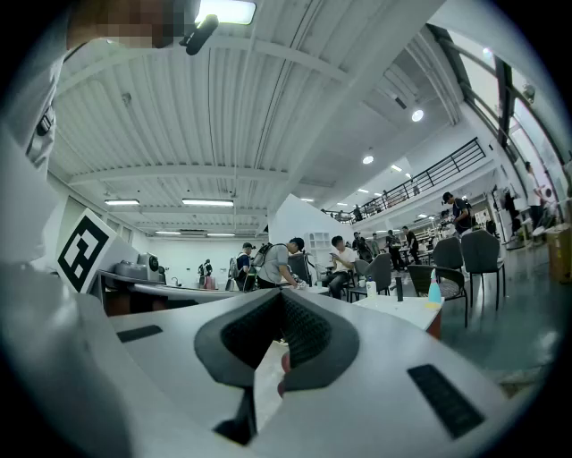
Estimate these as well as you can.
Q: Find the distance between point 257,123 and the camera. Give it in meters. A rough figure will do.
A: 1.5 m.
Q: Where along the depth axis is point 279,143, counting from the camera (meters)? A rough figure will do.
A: 1.9 m.
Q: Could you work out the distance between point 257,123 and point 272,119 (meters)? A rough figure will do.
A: 0.2 m.
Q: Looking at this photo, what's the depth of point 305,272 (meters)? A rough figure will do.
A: 3.0 m.
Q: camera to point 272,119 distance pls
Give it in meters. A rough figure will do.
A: 1.5 m.
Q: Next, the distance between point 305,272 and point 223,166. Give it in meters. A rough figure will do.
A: 2.8 m.
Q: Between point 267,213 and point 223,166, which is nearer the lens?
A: Point 223,166.
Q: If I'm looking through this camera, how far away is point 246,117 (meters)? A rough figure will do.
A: 1.4 m.
